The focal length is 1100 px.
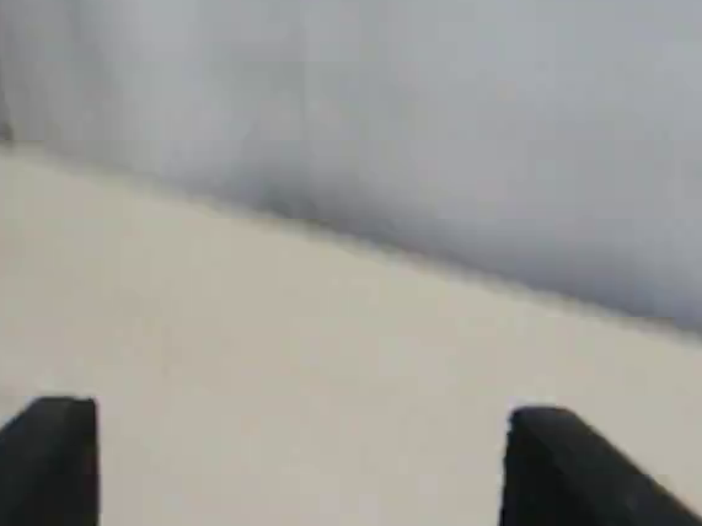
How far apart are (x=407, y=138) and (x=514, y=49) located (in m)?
0.106

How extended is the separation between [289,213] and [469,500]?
0.325 meters

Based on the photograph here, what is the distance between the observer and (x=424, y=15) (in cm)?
68.9

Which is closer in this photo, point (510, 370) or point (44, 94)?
point (510, 370)

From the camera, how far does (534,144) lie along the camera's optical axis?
27.54 inches

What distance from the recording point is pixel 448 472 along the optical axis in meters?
0.596

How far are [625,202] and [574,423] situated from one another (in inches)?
23.56

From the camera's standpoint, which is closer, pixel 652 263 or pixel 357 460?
pixel 357 460

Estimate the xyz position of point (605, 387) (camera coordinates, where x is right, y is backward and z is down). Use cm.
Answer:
(14.7, -65.3, 7.2)

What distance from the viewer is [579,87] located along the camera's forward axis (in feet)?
2.177

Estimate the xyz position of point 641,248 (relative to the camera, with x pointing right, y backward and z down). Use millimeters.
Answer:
(181, -702, -9)

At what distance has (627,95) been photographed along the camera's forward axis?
651mm

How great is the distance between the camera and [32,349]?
0.684 m

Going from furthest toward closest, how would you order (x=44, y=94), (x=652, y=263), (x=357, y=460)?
(x=44, y=94) → (x=652, y=263) → (x=357, y=460)

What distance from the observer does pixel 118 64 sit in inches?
33.29

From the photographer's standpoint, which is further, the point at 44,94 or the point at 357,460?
the point at 44,94

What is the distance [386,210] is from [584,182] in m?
0.152

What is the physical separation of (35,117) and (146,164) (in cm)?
11.9

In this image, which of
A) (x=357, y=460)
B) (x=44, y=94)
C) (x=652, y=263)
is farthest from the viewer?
(x=44, y=94)

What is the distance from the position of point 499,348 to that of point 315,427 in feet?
0.432

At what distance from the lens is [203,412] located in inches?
24.98

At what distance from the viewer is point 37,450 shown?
0.325 ft

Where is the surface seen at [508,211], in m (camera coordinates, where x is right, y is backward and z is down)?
(0.104, -0.738, -0.034)
